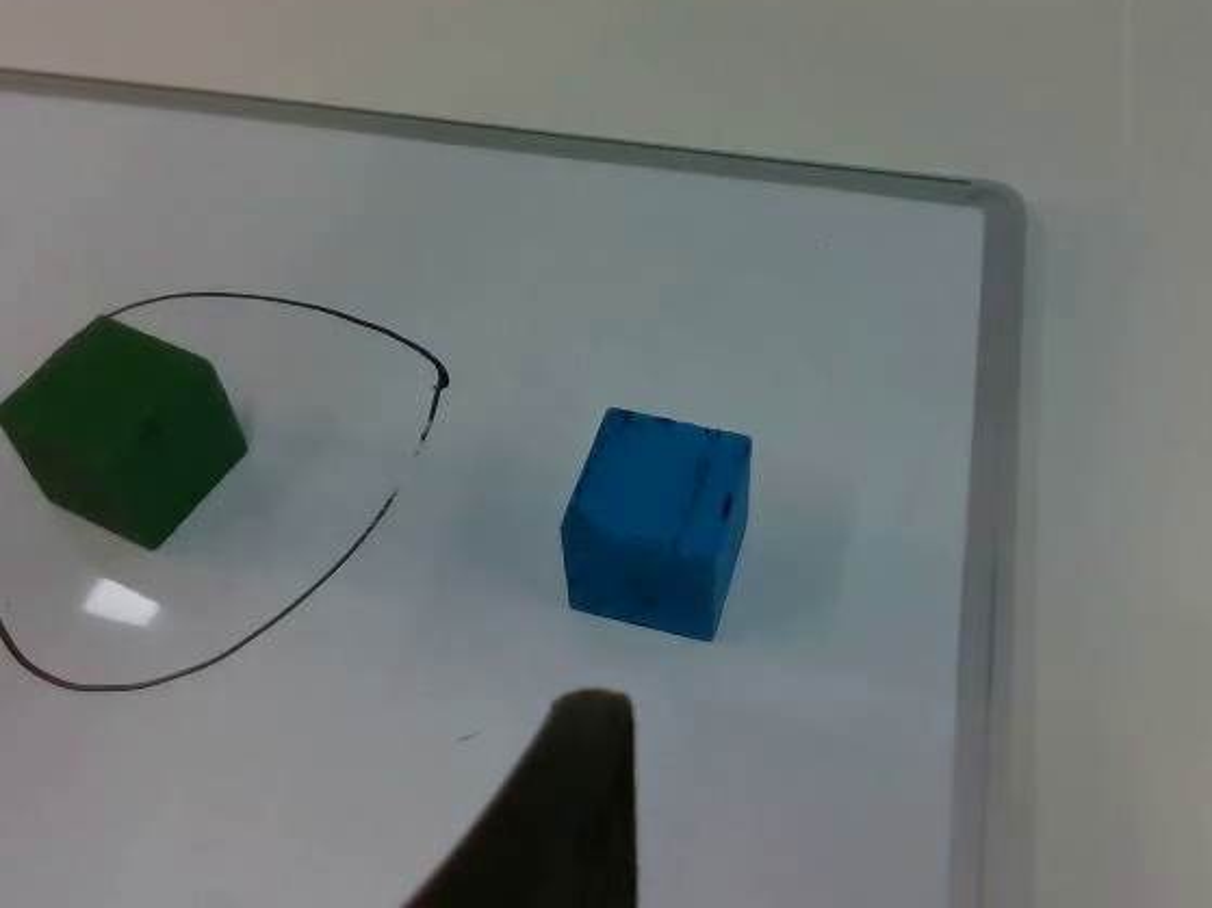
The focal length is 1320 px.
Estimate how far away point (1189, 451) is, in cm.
47.3
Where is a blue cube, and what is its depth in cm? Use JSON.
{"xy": [655, 525], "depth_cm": 39.2}
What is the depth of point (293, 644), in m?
0.424
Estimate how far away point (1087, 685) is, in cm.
41.4
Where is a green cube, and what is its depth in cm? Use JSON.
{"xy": [129, 427], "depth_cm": 41.8}
